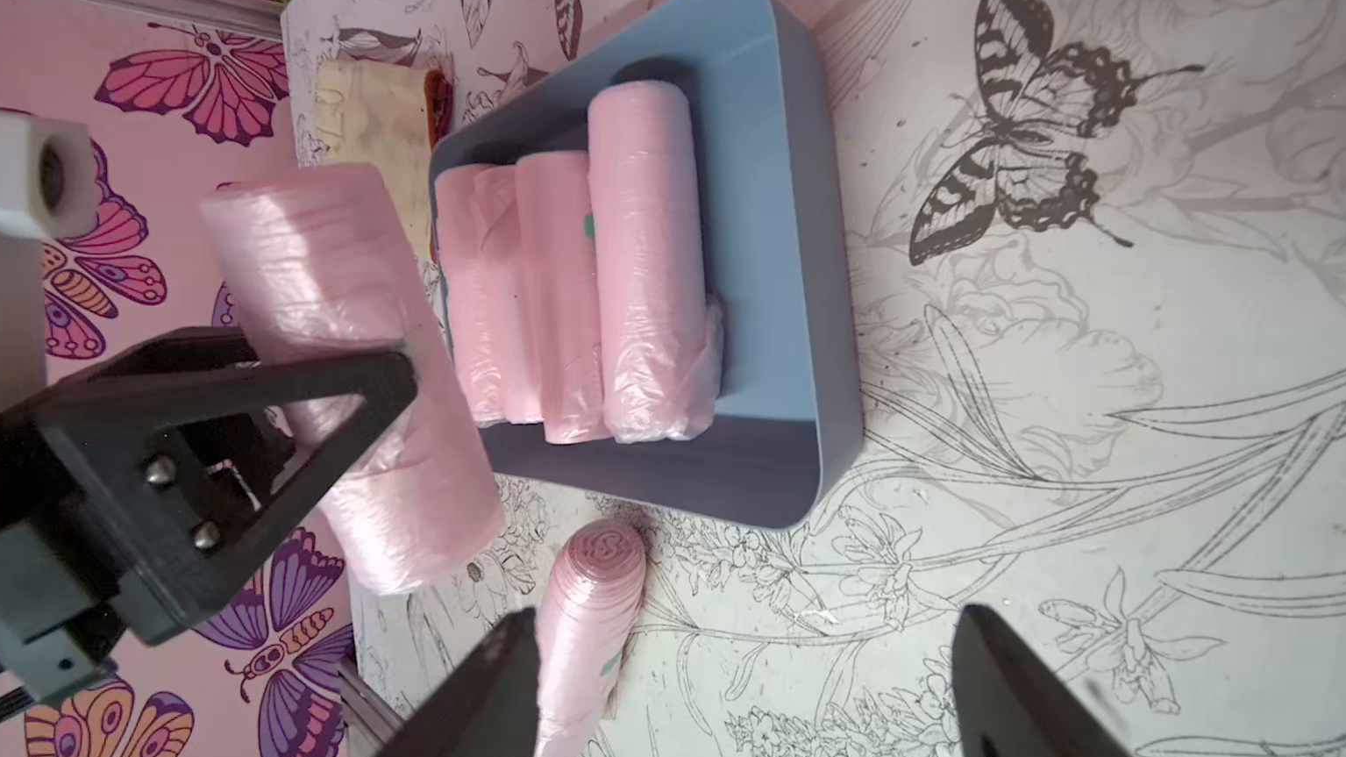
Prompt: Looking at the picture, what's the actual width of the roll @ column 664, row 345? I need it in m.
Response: Roughly 0.045 meters.

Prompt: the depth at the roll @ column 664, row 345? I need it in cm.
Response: Close to 24.3 centimeters.

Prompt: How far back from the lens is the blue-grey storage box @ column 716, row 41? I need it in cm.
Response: Approximately 24.2 centimeters.

